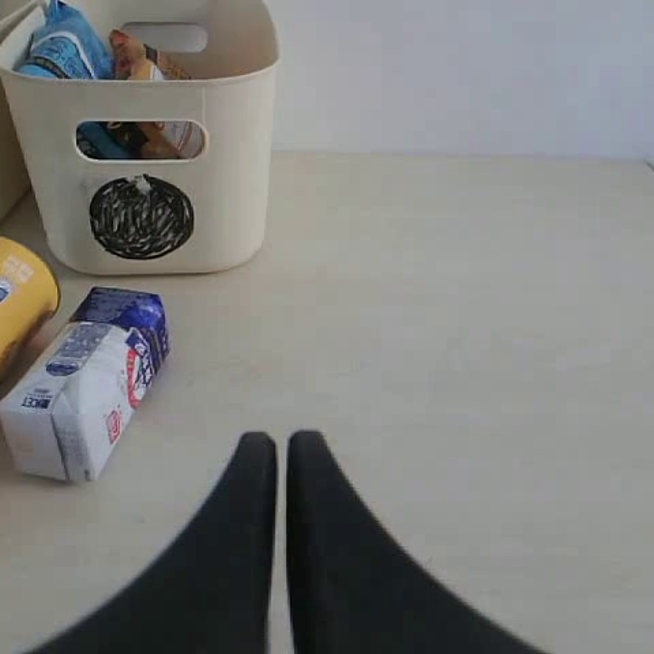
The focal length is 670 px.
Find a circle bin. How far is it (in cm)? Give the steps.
Location: (217, 190)
Endpoints: (19, 137), (271, 137)
Size in the image = 271 − 19 = 252 px
Physical size ≈ 15.8 cm
Distance = focal length × physical size / size in the image = 670 × 15.8 / 252 = 42.0 cm
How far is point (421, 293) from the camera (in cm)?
47.4
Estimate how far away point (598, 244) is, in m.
0.538
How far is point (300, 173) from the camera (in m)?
0.631
